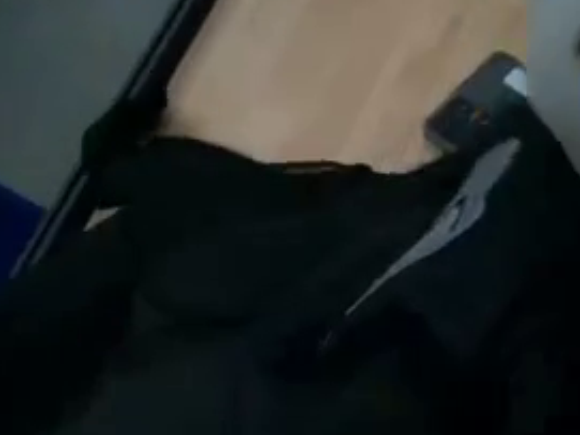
> what is distance of the spot at pixel <11, 78> to the camera
Report lengths in feet. Just the number.
8
> From where this photo was taken, how far away is the spot at pixel <37, 155>? Report lengths in feet. Just the number.
7
> How far is the spot at pixel <52, 97> from me, looking through this camera? Report lengths in feet. Just the number.
7
> Find the depth of the spot at pixel <33, 155>. Report lengths in feet. Just the number.
7
> Say which is more distant from the camera: the spot at pixel <46, 238> or the spot at pixel <11, 48>.
spot at pixel <11, 48>
> How far from the spot at pixel <52, 97> is the spot at pixel <46, 238>? Report lengths in feet. Just the number.
6
> Given 0.9 ft, is the spot at pixel <292, 116> nearer the camera than that? Return a boolean.
false
